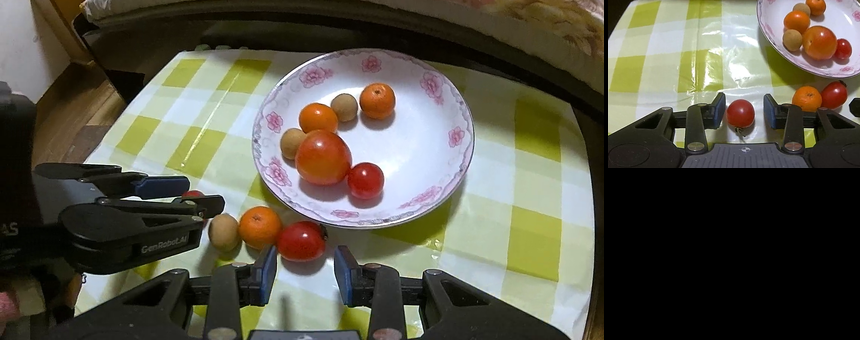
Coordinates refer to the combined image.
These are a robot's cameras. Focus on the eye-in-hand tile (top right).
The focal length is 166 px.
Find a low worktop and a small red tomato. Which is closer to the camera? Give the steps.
Low worktop: at (662, 43), depth ~ 21.8 cm
Small red tomato: at (740, 113), depth ~ 15.5 cm
Depths: 15.5 < 21.8
Answer: small red tomato
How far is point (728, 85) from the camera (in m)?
0.191
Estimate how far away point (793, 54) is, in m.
0.198
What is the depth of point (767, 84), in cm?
19.4
